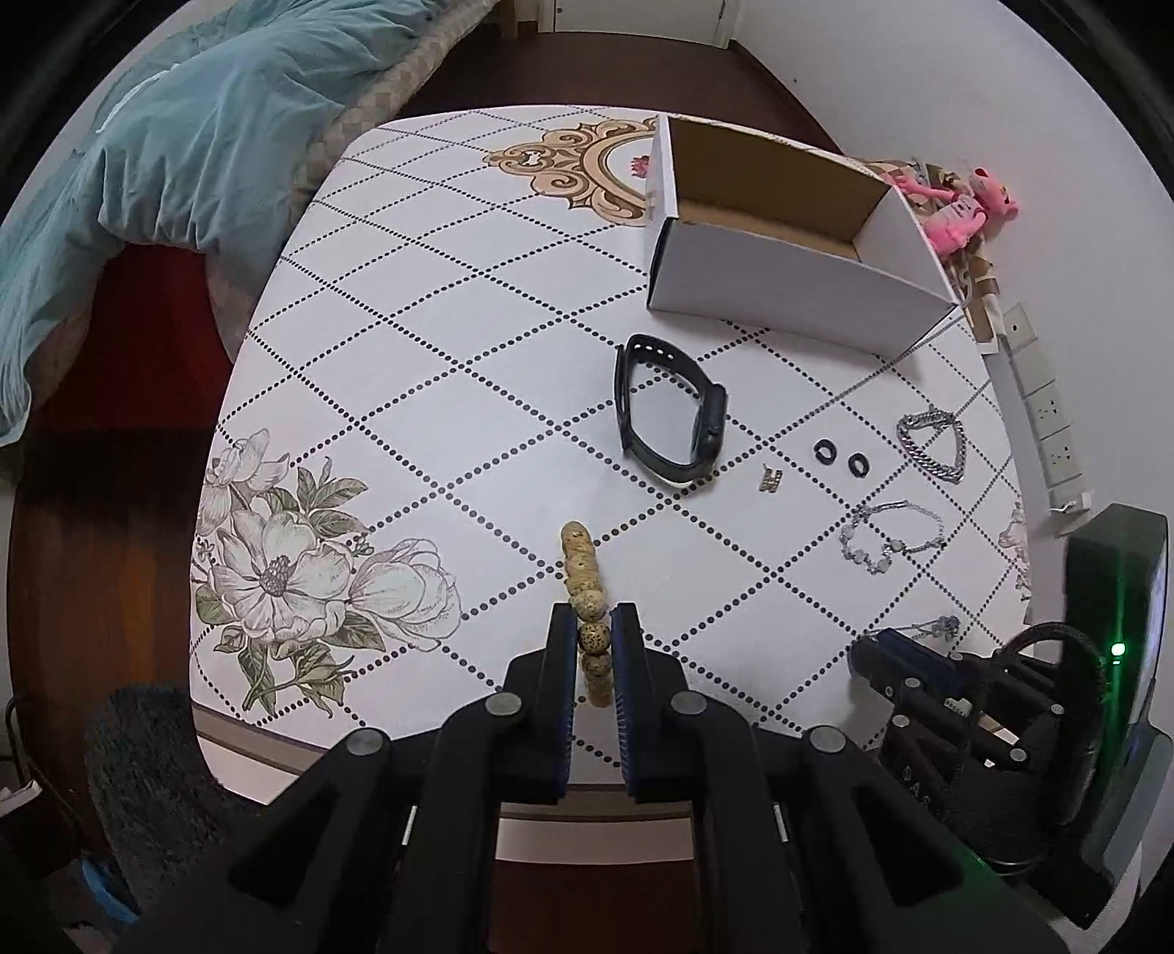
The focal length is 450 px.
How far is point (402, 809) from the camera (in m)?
0.06
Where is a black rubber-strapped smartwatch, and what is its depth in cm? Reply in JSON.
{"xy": [646, 349], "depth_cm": 22.1}
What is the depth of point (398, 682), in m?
0.18
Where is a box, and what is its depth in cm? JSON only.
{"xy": [739, 190], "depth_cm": 25.2}
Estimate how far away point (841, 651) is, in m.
0.20
